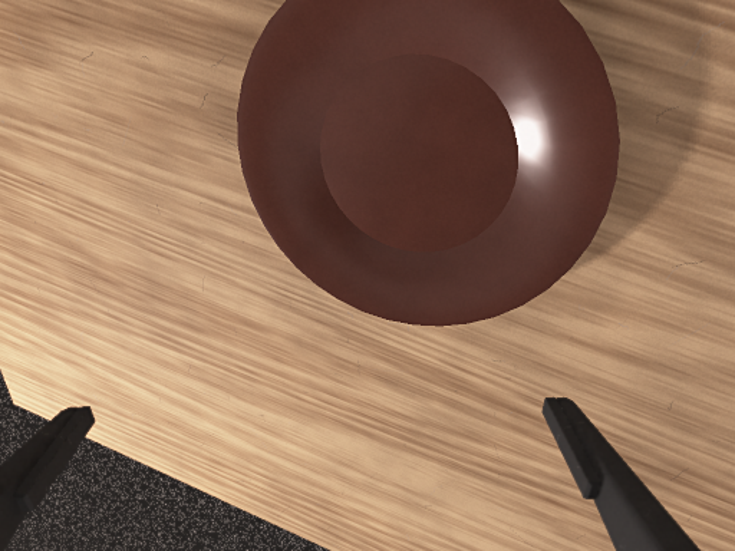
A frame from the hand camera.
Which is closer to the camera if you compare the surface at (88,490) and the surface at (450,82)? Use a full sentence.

Out of the surface at (88,490) and the surface at (450,82), closest to the camera is the surface at (450,82).

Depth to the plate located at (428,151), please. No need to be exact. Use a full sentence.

The plate located at (428,151) lies at roughly 191 millimeters from the camera.

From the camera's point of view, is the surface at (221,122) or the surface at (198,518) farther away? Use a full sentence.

Looking at the surface at (198,518) and the surface at (221,122), the one further back is the surface at (198,518).

